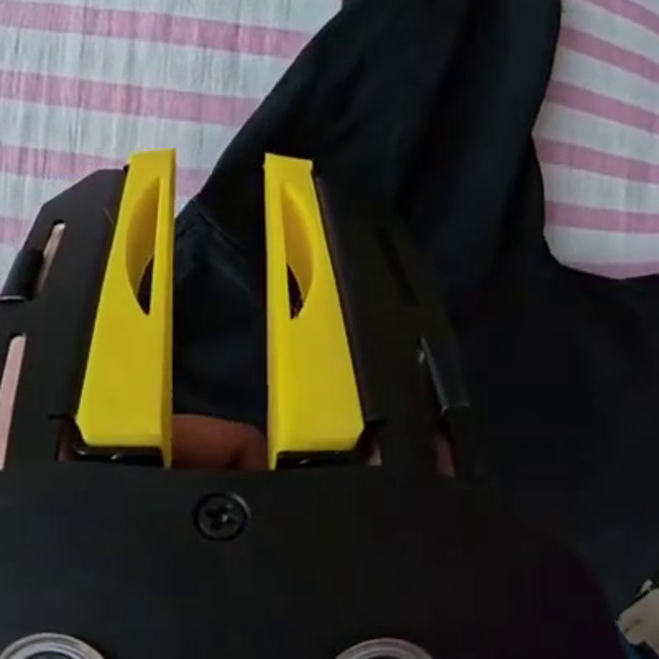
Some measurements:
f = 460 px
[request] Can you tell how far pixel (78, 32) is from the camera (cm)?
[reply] approx. 19.3 cm
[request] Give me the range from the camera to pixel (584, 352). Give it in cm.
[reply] approx. 36.3 cm
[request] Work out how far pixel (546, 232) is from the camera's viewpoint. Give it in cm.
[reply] approx. 33.4 cm
